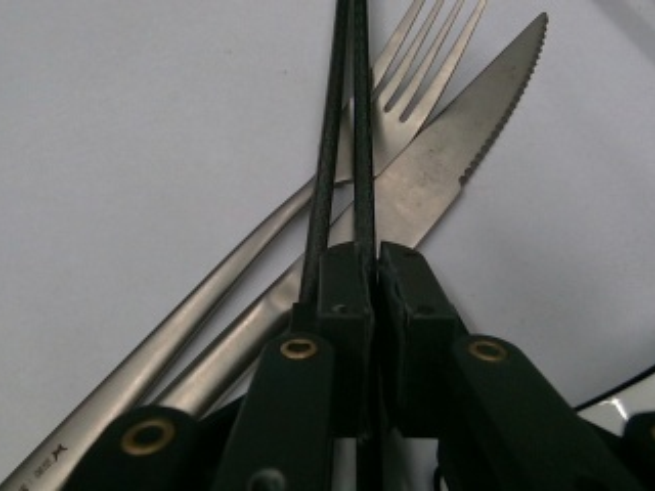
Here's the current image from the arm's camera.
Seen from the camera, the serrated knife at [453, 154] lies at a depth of 124 mm.
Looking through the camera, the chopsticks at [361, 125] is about 127 mm away.
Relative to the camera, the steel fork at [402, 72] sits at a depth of 138 mm.
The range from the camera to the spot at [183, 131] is 138 mm.
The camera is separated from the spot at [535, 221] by 117 mm.
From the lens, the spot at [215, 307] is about 114 mm away.
